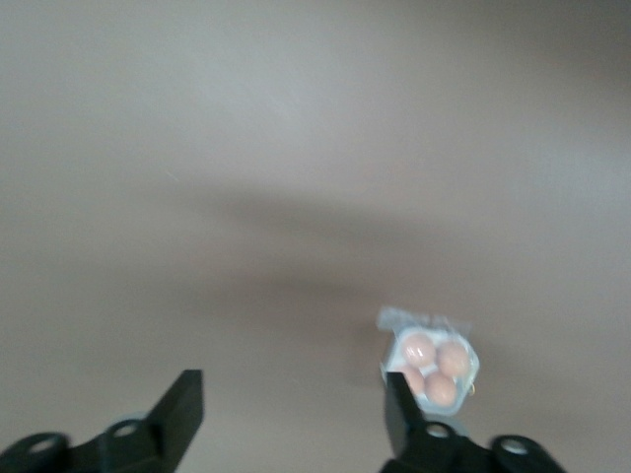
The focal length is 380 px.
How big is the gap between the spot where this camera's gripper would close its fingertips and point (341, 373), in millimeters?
389

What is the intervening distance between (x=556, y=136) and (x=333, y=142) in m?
0.282

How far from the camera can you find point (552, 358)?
558 mm

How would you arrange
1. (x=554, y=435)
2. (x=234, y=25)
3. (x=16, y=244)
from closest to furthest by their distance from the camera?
(x=234, y=25) < (x=16, y=244) < (x=554, y=435)

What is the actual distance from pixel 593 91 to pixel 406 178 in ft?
0.829

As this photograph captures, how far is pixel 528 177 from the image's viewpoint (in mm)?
485

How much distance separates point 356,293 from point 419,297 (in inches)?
3.41

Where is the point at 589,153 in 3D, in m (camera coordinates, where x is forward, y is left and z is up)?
(0.485, -0.346, 0.112)

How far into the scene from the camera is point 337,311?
1.663 ft

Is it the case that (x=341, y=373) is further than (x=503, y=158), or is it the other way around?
(x=341, y=373)

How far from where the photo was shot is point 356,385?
537 mm

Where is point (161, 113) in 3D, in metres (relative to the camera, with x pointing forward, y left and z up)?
(0.428, 0.177, 0.143)

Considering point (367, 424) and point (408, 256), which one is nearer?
point (408, 256)

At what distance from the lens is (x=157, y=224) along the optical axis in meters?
0.457

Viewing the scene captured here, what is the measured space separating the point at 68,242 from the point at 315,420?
0.399 metres

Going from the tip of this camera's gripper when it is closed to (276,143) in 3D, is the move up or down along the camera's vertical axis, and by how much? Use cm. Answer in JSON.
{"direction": "up", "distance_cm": 17.6}

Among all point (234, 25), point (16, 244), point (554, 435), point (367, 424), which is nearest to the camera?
point (234, 25)

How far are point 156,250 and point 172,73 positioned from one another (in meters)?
0.205

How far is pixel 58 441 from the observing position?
0.102 metres

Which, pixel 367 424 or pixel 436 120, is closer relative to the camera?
pixel 436 120

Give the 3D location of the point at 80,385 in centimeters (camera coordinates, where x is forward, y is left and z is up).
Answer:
(49.9, 31.4, -19.1)

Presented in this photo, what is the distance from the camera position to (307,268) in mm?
489

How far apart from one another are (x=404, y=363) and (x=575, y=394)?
298 mm

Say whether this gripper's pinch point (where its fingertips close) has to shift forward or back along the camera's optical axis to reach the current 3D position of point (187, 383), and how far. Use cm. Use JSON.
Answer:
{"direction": "back", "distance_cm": 2.4}

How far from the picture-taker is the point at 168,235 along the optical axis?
1.514ft

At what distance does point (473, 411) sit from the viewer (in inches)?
22.24

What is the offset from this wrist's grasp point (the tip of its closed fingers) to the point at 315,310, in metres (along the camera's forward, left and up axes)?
(0.340, -0.007, -0.030)
